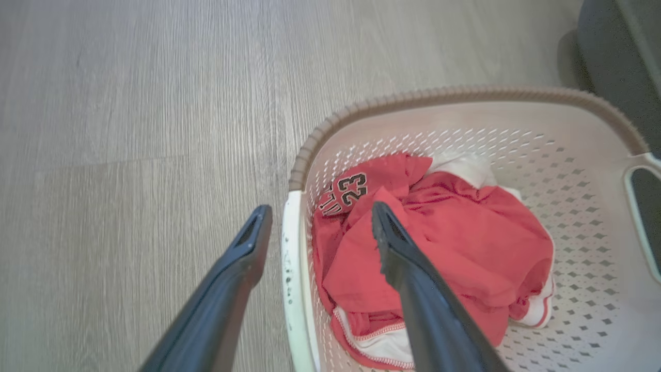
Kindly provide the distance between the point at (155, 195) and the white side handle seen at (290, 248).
Estimated: 23 cm.
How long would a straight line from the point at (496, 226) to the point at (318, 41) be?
Estimated: 33 cm.
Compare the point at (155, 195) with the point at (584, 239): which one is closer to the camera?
The point at (584, 239) is in front.
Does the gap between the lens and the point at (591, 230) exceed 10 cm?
yep
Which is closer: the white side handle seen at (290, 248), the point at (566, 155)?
Pretty sure it's the white side handle seen at (290, 248).
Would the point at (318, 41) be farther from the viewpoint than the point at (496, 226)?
yep
